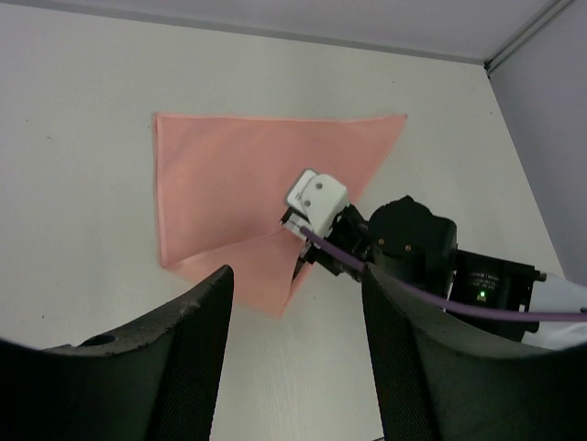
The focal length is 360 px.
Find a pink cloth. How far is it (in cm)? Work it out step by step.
Location: (227, 170)
Endpoints: (278, 316), (280, 119)
Span in pixels = √((280 − 278)² + (316 − 119)²) = 197 px
Physical span ≈ 32.7 cm
Depth = focal length × physical span / span in pixels = 360 × 32.7 / 197 = 59.8 cm
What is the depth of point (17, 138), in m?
0.474
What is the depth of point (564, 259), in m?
0.796
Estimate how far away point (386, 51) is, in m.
0.787
